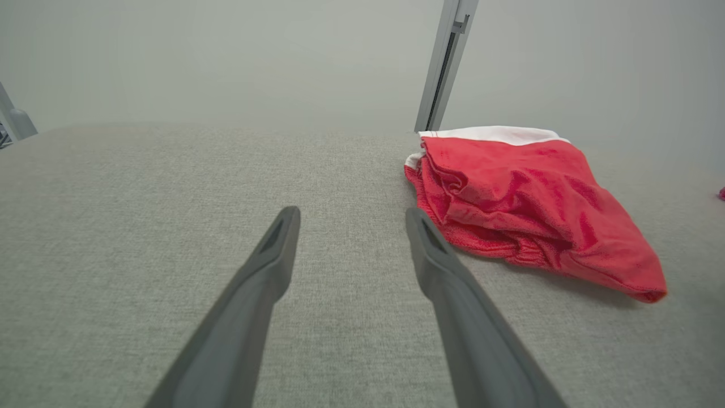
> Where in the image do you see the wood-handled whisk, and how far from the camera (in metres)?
I can't spot any wood-handled whisk.
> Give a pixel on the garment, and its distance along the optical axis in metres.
[532, 210], 0.178 m
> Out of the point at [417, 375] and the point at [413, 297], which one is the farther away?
the point at [413, 297]
